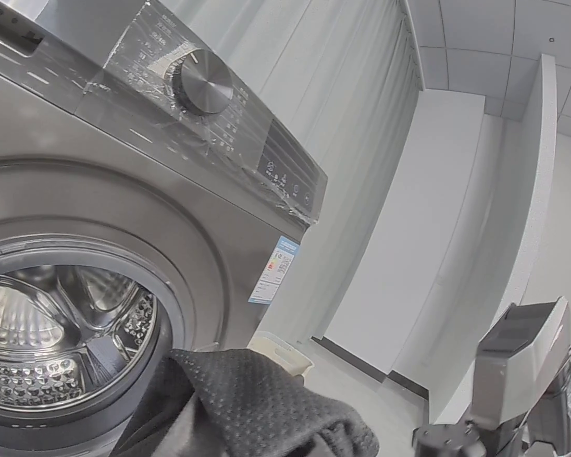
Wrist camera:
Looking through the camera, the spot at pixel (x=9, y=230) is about 14.3 centimetres away.
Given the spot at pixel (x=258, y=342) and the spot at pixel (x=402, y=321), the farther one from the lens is the spot at pixel (x=402, y=321).
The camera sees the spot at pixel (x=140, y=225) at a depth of 24.1 centimetres.
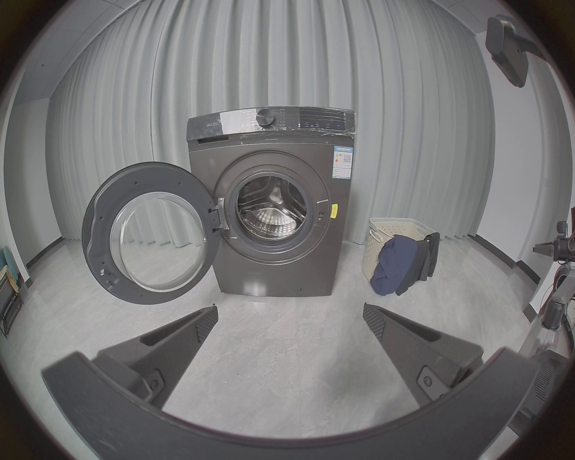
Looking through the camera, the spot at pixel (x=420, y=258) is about 67.1 centimetres away.
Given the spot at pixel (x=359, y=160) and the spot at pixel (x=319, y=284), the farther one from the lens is the spot at pixel (x=359, y=160).
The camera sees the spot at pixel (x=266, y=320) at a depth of 67.2 centimetres.
